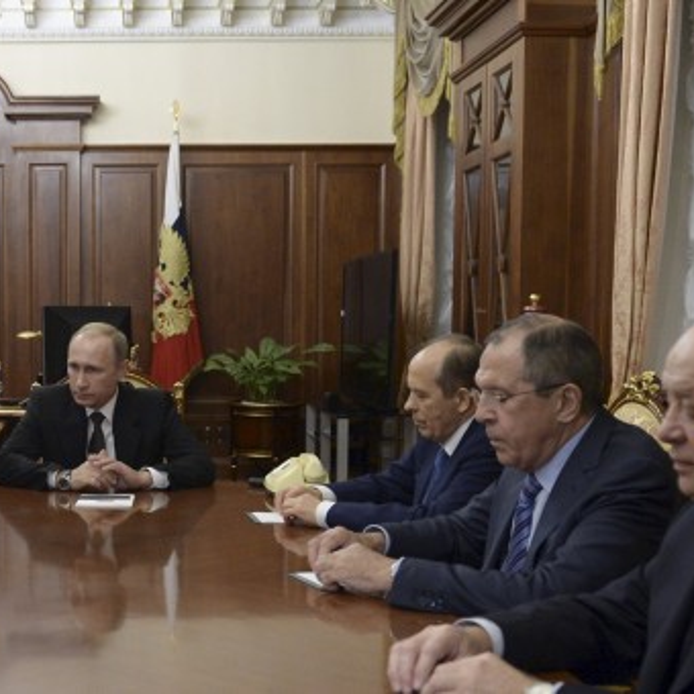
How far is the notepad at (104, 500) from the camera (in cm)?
390.1
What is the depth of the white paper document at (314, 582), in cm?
273.2
